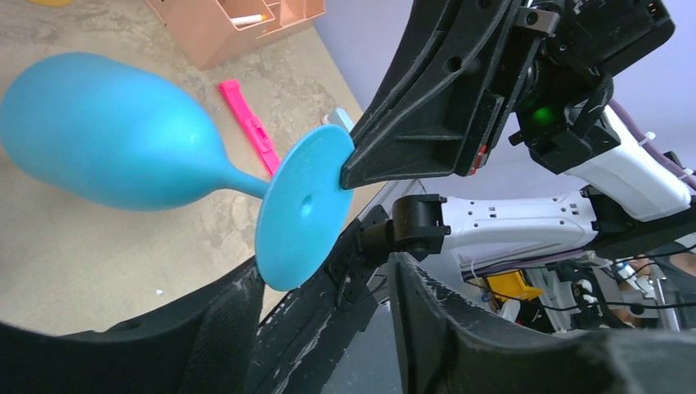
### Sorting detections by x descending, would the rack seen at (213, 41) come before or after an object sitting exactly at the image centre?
after

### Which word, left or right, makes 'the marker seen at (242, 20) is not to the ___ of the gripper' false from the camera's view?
left

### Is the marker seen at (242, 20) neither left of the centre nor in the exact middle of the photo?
no

